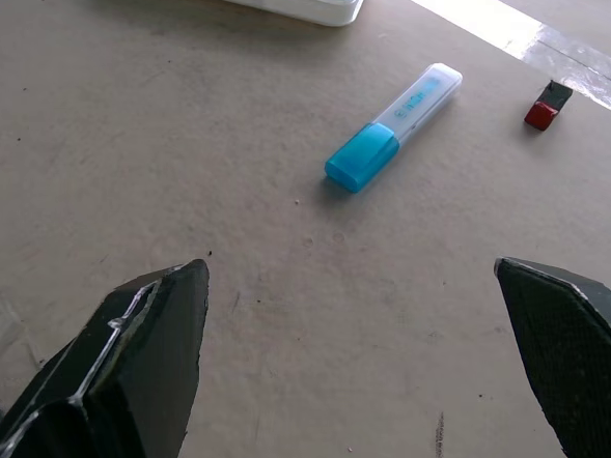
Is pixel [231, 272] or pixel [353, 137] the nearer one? pixel [231, 272]
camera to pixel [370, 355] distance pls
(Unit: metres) about 0.170 m
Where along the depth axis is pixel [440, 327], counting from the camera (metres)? about 0.178 m
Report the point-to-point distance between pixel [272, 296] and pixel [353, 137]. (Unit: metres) about 0.102 m
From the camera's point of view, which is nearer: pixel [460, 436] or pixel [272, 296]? pixel [460, 436]
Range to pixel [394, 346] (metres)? about 0.173 m
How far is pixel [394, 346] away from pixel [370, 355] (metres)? about 0.011 m
